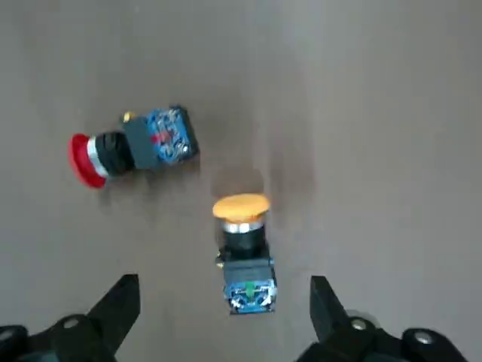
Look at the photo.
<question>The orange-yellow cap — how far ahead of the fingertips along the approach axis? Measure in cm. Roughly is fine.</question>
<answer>3</answer>
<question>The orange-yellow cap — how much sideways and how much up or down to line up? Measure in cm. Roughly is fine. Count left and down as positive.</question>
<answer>[-1, -3]</answer>
